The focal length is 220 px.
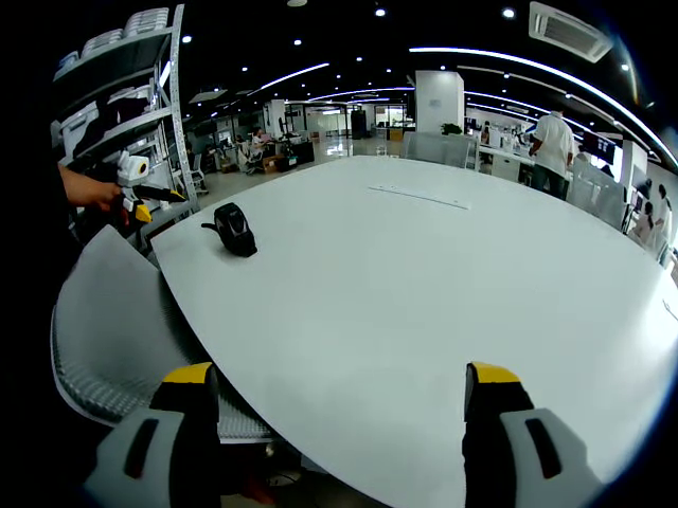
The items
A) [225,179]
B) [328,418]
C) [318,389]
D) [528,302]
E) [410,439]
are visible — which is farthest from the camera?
[225,179]

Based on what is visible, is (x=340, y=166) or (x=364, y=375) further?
(x=340, y=166)

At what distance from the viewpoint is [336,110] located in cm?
520.3

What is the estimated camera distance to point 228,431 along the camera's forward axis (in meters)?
0.124

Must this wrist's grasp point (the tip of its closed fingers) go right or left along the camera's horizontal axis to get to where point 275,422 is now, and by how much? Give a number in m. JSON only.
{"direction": "left", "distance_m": 0.062}

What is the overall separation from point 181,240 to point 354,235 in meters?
0.437

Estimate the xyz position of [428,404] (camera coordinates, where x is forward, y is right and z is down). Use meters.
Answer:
(0.158, 0.076, 0.127)

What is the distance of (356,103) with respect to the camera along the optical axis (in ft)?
16.995

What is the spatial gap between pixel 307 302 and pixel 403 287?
0.413 feet

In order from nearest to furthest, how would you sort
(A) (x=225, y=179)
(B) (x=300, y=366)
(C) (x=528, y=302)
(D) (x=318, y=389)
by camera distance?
(D) (x=318, y=389), (B) (x=300, y=366), (C) (x=528, y=302), (A) (x=225, y=179)

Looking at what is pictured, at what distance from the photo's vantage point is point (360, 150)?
4561mm

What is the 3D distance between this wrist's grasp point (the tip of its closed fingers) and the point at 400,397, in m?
0.088

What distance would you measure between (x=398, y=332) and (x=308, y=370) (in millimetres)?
103

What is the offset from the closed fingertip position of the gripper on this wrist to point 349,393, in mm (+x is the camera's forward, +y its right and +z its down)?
(51, 2, 56)

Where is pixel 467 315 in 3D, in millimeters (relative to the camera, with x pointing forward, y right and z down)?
(237, 152, 66)

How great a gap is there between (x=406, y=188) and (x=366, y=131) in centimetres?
553.9

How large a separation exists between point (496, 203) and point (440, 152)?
819 mm

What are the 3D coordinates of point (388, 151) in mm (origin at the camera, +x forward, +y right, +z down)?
(4735, 1069, -2585)

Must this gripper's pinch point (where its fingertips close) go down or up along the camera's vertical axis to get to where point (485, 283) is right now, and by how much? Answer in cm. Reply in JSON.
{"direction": "up", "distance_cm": 3.1}

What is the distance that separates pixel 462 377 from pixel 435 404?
0.041 m

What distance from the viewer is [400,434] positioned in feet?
0.456

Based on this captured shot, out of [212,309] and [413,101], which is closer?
[212,309]

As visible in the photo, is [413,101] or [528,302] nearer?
[528,302]

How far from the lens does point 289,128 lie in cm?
524.3

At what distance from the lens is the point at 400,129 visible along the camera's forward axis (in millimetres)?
5026

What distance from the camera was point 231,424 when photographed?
13.2cm

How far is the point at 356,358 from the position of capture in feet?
0.681
